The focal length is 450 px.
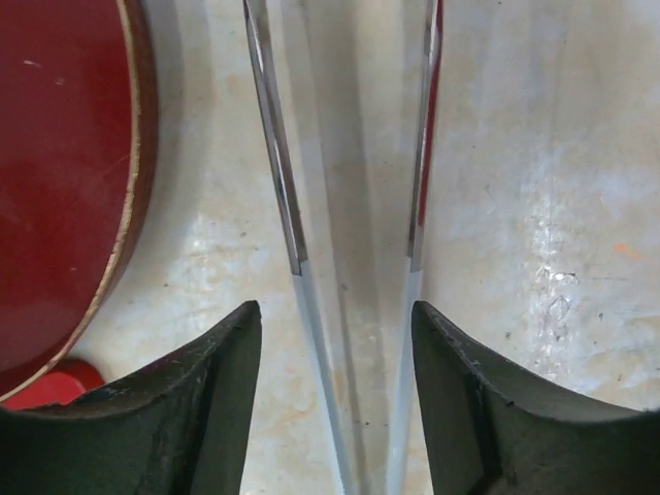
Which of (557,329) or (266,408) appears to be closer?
(557,329)

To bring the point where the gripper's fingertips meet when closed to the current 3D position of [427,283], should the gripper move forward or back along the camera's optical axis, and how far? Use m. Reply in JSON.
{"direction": "forward", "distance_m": 0.031}

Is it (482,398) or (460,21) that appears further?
(460,21)

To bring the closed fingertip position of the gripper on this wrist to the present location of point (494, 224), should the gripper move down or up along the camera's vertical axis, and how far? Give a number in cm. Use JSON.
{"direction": "up", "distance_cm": 3.0}

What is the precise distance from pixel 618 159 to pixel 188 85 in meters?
0.168

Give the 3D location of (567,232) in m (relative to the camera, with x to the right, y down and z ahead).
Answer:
(0.090, -0.006, 0.165)

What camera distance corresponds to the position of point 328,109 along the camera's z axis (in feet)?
0.570

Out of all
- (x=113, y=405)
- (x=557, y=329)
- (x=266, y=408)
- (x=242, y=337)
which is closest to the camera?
(x=113, y=405)

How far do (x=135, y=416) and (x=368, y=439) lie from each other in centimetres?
15.8

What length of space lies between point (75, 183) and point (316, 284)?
114 mm

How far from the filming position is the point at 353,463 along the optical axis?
0.669 feet

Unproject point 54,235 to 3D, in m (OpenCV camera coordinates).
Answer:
(-0.124, -0.005, 0.206)

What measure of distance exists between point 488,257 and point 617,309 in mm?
53

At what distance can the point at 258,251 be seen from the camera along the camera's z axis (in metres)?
0.192

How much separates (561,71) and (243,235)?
5.40 inches

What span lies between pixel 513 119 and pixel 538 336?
8.6 cm

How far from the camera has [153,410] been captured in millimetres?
66

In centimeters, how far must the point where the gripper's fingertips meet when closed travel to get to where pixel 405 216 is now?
5.1

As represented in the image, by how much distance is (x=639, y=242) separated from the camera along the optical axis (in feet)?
0.526

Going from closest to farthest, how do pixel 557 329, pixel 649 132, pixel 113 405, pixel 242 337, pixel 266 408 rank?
pixel 113 405 < pixel 242 337 < pixel 649 132 < pixel 557 329 < pixel 266 408

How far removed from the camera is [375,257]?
0.597ft

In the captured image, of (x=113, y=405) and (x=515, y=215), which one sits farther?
(x=515, y=215)

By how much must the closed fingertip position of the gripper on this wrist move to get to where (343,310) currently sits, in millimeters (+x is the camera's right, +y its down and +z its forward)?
(3, 5, 41)

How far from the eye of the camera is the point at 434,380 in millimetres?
112

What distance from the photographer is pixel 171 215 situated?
0.197 metres

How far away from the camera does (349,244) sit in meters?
0.183

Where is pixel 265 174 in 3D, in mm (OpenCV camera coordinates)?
(-26, -30, 184)
